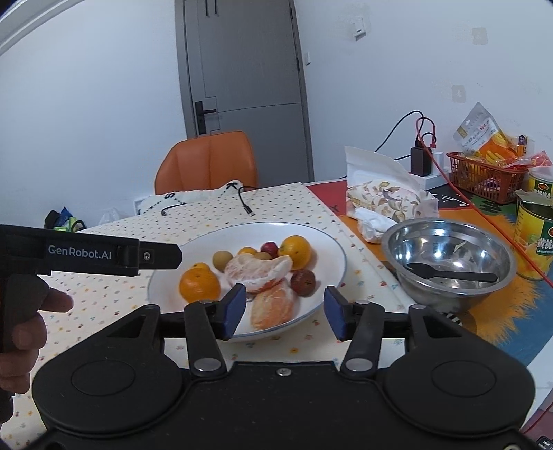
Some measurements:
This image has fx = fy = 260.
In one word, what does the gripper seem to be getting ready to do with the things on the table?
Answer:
Grasping
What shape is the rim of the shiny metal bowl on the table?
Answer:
The metal bowl's rim is round.
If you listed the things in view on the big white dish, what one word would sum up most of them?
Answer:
Fruit
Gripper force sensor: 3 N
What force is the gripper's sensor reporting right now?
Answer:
It reads 3 N.
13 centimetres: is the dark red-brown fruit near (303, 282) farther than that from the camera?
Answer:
Yes
